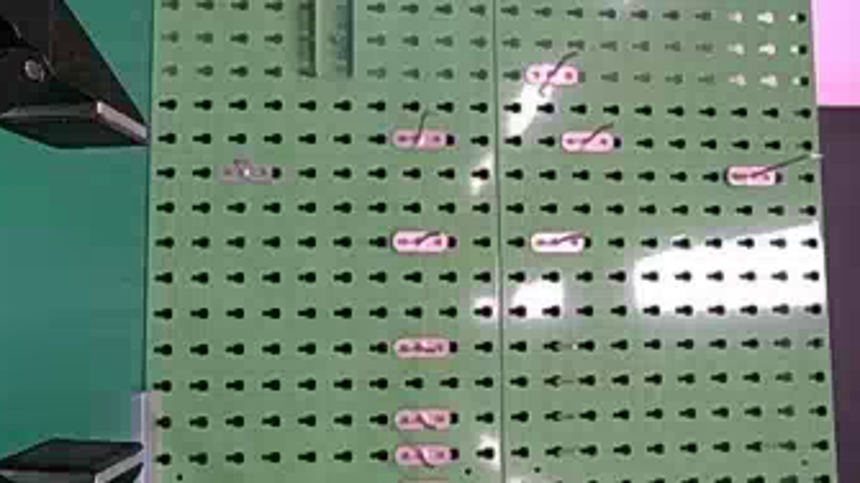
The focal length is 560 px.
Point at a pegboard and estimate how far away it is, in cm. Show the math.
Location: (489, 242)
Opposite edges: (152, 287), (822, 287)
Apparent size = 822 − 152 = 670 px
Physical size ≈ 98.1 cm
Distance from the camera = focal length × physical size ÷ apparent size = 560 × 98.1 ÷ 670 = 82.0 cm
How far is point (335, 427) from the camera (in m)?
0.772
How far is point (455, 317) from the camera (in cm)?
79.0
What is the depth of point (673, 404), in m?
0.800
